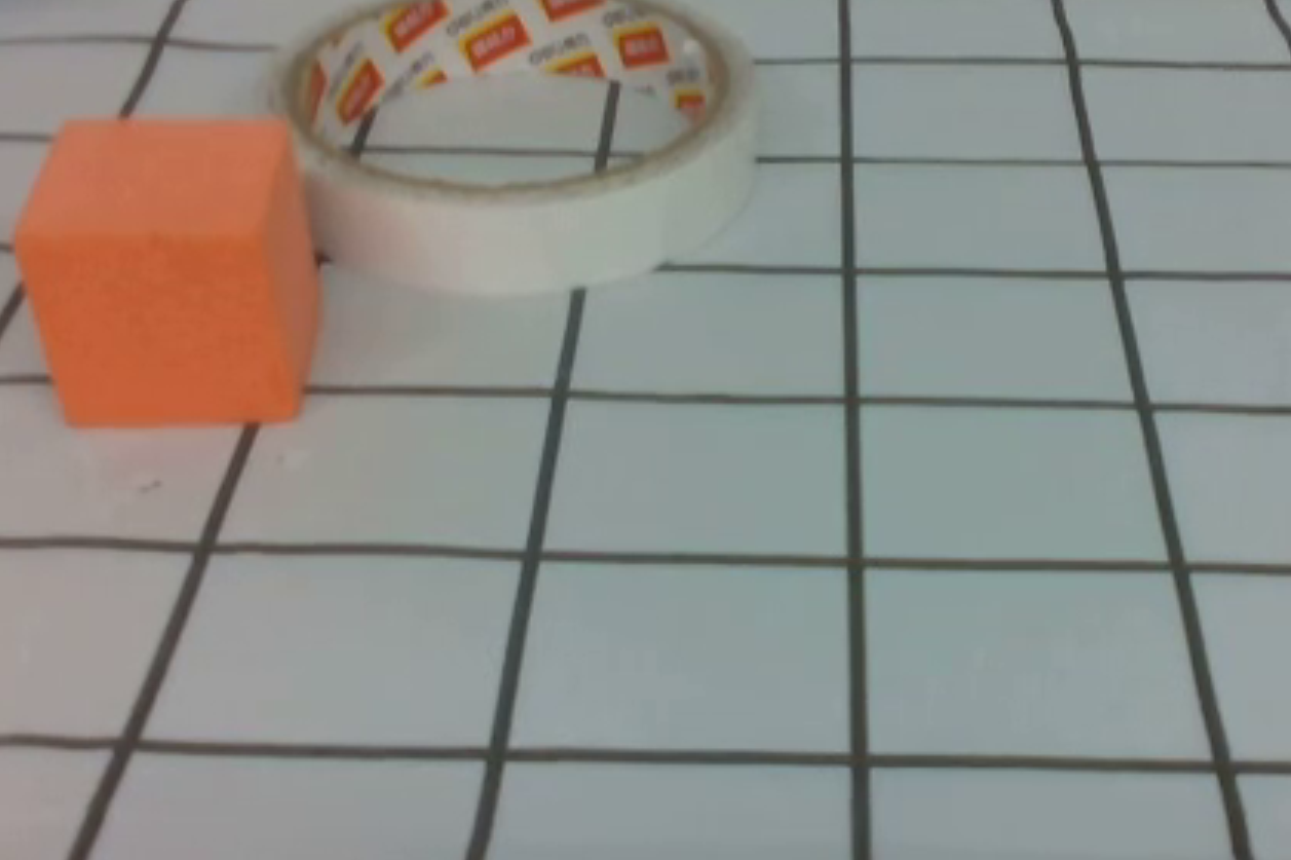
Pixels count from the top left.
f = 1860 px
1. What's the orange cube's width? Roughly is fine.
About 5cm.
